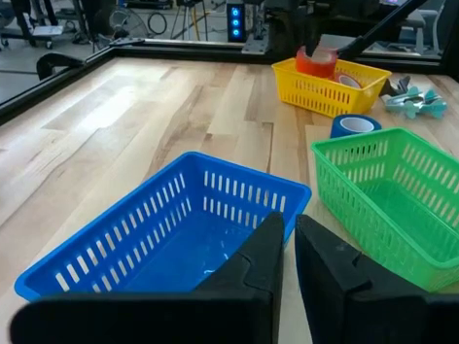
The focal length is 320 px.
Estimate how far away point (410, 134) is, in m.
0.317
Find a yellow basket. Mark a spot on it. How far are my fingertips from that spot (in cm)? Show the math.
Where the fingertips would meet: pixel (289, 227), depth: about 11.0 cm
Yellow basket: pixel (312, 92), depth: about 48.9 cm
Forward = object depth - fingertip depth = 48.9 - 11.0 = 37.9 cm
Right of the fingertips: about 7.1 cm
Down from the fingertips: about -14.3 cm
Total distance = sqrt(forward^2 + right^2 + down^2) = sqrt(37.9^2 + 7.1^2 + (-14.3)^2) = 41.1 cm
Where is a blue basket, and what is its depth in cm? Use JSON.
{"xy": [167, 233], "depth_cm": 26.3}
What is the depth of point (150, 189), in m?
0.238
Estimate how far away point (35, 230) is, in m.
0.275
